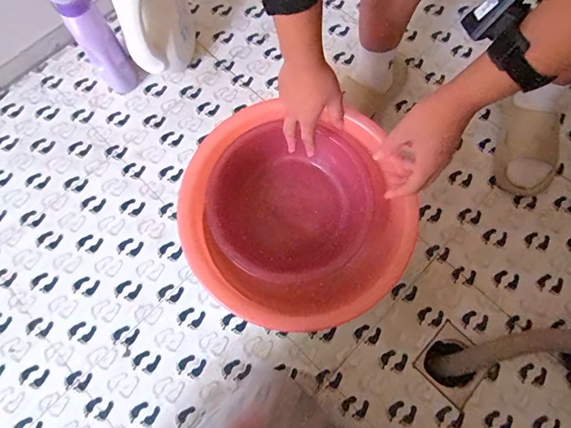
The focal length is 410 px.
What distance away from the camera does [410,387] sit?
714mm

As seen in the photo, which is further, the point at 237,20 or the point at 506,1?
the point at 237,20

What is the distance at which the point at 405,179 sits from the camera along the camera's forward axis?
0.518 metres

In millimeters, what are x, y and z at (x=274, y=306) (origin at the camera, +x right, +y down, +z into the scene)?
(-16, 130, 613)

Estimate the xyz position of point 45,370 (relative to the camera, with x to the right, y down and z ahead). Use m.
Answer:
(-0.397, 0.255, 0.723)

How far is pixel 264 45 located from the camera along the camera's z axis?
883mm

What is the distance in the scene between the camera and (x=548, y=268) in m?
0.759

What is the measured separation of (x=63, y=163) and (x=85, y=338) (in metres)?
0.338

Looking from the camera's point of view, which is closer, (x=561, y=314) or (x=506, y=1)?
(x=506, y=1)

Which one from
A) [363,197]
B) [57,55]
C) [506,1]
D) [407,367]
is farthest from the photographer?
[57,55]

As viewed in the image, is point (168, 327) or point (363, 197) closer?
point (363, 197)

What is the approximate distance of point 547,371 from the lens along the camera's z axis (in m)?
0.710

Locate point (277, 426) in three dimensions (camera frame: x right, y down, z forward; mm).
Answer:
(-11, 335, 699)

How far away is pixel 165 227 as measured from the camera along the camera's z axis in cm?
79.1

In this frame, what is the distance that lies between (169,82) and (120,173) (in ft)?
0.724

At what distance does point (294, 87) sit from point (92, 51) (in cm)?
45.0

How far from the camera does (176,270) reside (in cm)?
76.9

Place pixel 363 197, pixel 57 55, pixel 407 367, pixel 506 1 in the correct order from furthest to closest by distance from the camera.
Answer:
pixel 57 55
pixel 407 367
pixel 363 197
pixel 506 1

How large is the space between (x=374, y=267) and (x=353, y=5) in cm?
59.9

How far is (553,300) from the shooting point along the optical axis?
0.740 meters

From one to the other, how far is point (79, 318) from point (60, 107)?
1.405ft

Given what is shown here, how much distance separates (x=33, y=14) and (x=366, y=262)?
81.1 cm

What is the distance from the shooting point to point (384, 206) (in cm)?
62.4
